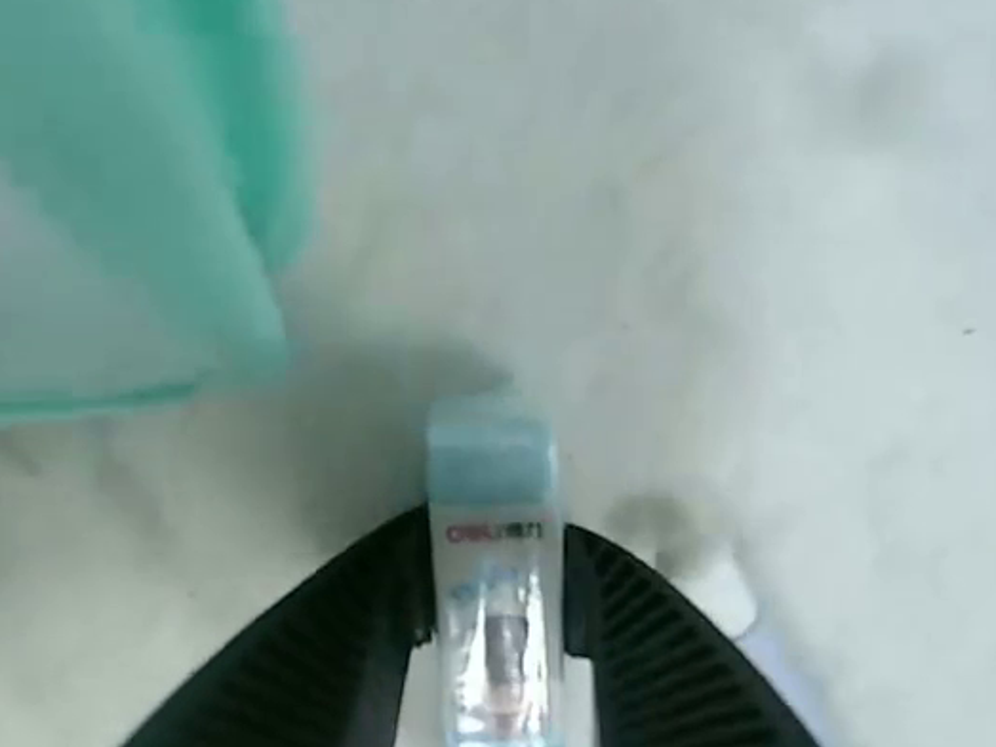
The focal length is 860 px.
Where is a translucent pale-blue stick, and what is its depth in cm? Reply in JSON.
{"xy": [499, 688], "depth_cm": 12.8}
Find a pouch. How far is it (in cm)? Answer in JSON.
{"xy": [82, 155], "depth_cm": 14.0}
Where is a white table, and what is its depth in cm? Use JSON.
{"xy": [804, 229], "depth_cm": 14.6}
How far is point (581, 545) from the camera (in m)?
0.13
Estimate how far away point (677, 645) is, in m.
0.10
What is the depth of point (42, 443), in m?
0.14
